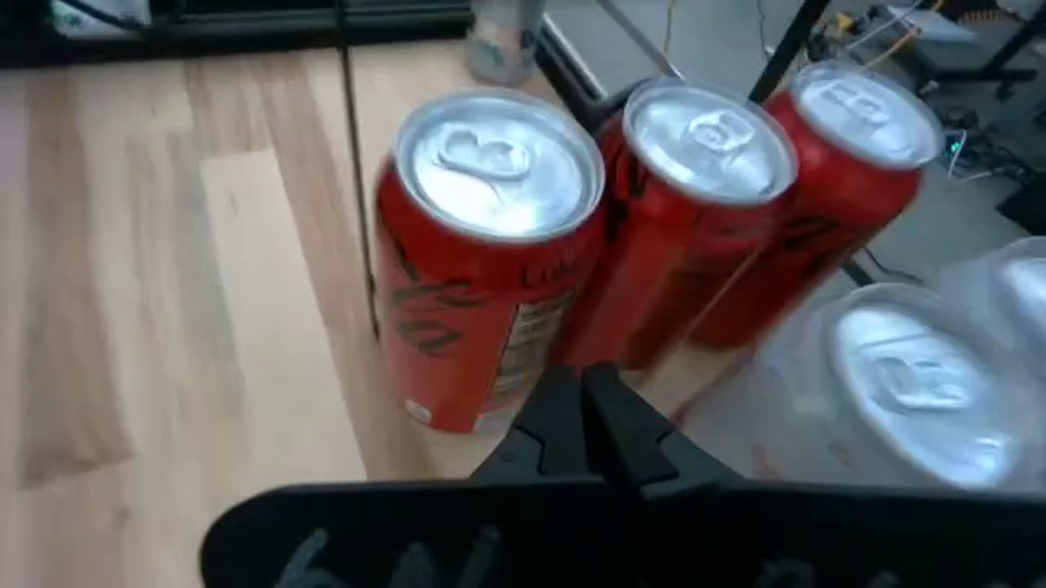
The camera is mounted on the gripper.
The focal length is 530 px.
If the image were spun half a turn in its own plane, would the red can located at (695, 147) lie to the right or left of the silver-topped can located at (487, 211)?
Left.

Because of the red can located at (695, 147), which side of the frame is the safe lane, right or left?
Left.

